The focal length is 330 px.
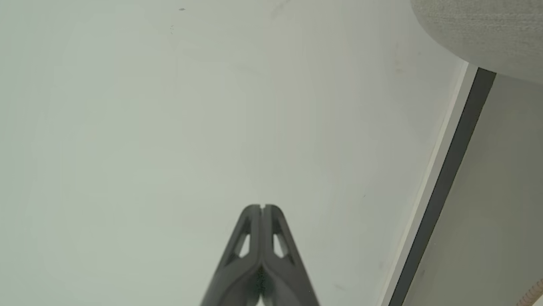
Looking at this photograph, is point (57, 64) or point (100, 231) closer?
point (57, 64)

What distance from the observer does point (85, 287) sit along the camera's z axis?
74.9cm

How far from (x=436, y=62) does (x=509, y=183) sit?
262mm

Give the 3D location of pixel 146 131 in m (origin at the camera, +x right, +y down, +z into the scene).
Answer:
(-0.243, -0.041, 0.631)

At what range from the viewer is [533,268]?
0.52 meters

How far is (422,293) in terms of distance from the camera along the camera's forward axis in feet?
2.62

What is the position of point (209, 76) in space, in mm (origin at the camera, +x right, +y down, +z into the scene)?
(-114, -137, 605)

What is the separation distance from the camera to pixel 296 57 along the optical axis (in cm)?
60.7

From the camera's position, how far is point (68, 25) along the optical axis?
21.97 inches

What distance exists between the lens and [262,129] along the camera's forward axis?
64.8 cm

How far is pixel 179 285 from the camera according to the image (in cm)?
76.8

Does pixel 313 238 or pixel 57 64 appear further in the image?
pixel 313 238

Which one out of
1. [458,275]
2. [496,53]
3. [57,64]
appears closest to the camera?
[496,53]

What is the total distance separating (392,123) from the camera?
26.22 inches

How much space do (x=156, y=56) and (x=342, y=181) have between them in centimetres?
43.7

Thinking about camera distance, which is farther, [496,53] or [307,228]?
[307,228]

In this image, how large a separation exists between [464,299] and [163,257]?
2.226 ft

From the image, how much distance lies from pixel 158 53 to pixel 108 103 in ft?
0.44

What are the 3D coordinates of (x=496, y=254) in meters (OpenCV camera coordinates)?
(0.428, 0.191, 0.594)

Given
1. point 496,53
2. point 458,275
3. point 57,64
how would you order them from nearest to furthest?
1. point 496,53
2. point 57,64
3. point 458,275

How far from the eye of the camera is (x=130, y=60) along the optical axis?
0.58 meters

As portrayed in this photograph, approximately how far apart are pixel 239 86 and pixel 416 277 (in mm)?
674

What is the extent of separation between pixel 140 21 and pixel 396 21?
441mm
